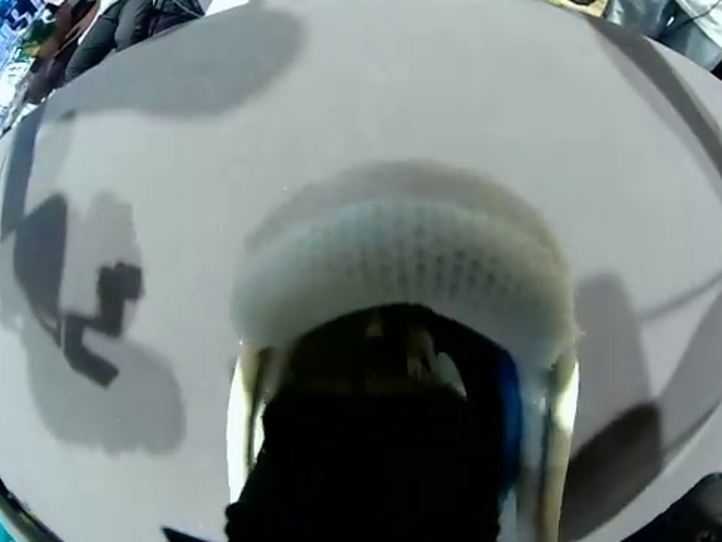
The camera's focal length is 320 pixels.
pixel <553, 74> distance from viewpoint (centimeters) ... 16.4
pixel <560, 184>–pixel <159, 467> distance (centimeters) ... 30.6
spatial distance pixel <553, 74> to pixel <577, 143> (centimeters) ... 6.2
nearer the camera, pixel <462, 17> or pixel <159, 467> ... pixel <159, 467>
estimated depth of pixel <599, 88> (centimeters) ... 16.0
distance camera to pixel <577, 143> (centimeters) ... 15.5
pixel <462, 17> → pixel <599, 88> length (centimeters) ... 12.4
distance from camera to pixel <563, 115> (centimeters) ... 15.9
